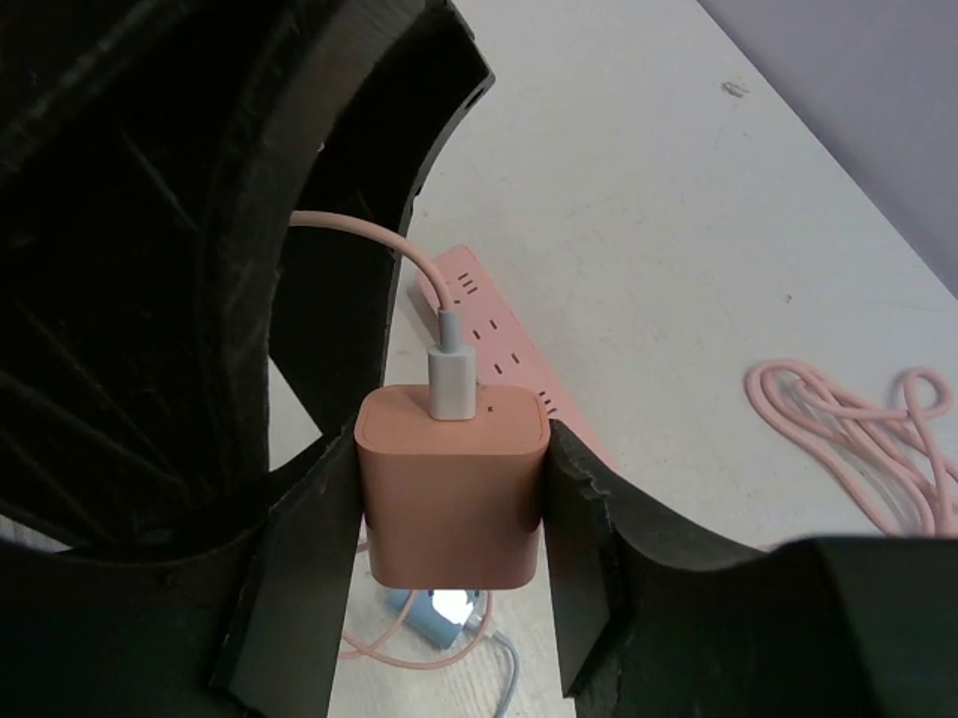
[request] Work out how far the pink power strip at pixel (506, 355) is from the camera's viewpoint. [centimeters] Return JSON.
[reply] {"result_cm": 38}
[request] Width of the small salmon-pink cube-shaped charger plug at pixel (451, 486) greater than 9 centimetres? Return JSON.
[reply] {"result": false}
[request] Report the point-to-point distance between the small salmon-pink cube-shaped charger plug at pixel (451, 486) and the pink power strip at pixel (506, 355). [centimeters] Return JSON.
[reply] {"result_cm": 26}
